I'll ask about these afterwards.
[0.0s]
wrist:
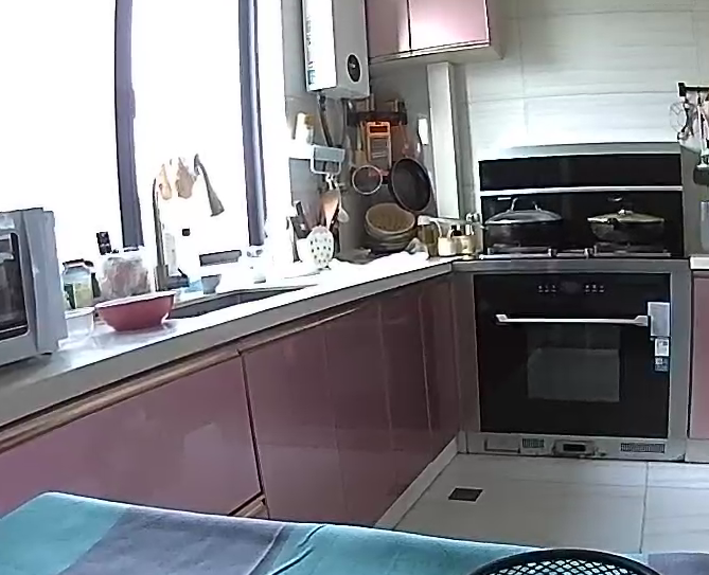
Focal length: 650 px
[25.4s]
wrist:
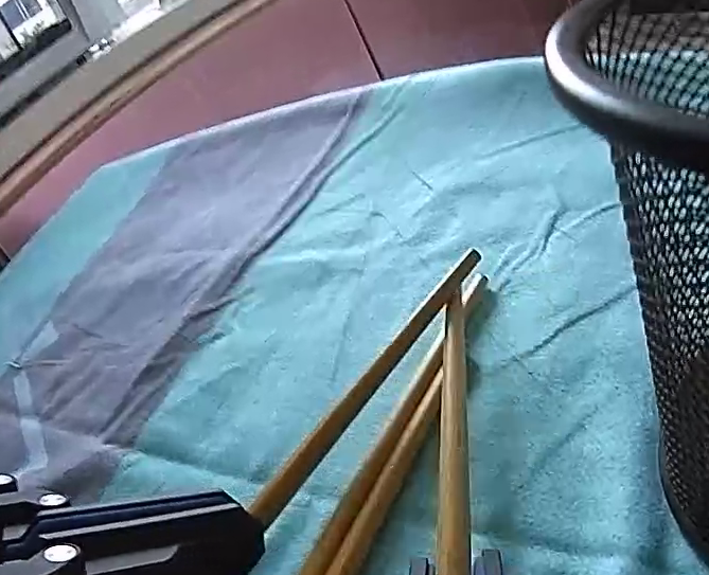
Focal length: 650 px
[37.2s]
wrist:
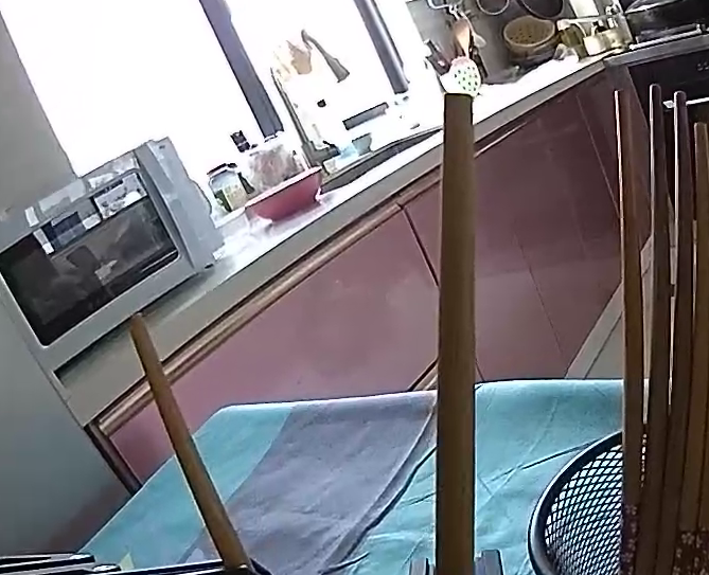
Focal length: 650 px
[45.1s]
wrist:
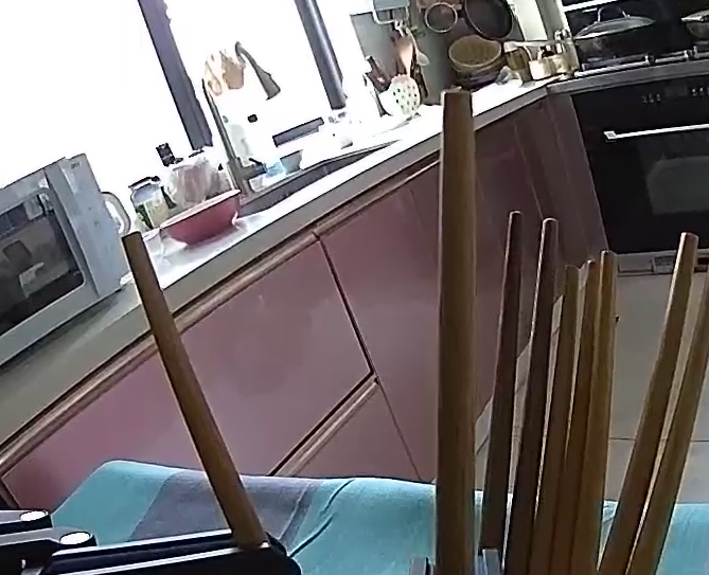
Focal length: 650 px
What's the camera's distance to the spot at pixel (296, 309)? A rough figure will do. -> 1.1 metres.
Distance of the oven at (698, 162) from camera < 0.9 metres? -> nope
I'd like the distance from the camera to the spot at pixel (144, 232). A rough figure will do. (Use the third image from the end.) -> It's roughly 0.4 metres from the lens.
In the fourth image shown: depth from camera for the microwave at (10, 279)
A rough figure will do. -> Looks like 0.9 metres.
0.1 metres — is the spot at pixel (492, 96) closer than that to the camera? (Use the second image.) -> nope
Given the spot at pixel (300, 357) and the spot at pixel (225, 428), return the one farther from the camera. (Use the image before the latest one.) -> The spot at pixel (300, 357) is deeper.
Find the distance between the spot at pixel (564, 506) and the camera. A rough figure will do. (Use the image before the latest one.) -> About 0.2 metres.
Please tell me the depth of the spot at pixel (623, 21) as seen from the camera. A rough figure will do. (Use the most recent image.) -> Roughly 2.1 metres.
